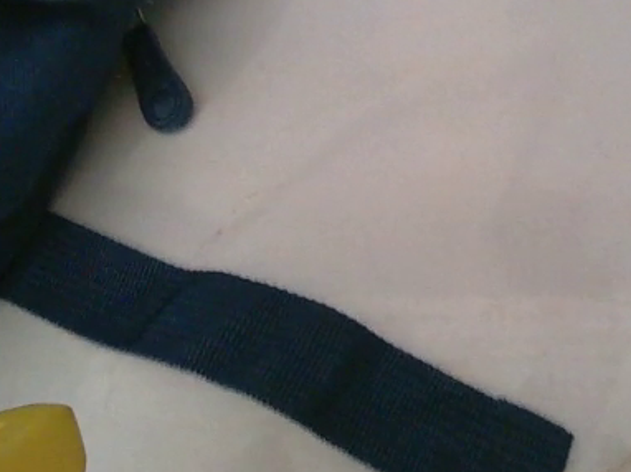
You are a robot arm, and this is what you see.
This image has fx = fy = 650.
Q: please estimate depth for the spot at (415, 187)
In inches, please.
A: approximately 6.2 in
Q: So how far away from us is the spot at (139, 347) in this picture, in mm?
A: approximately 155 mm
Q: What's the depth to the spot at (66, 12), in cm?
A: approximately 15.1 cm
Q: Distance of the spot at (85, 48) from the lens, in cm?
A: approximately 15.5 cm
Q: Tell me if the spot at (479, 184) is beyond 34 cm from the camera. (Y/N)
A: N
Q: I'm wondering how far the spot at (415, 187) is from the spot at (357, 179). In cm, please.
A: approximately 1.5 cm
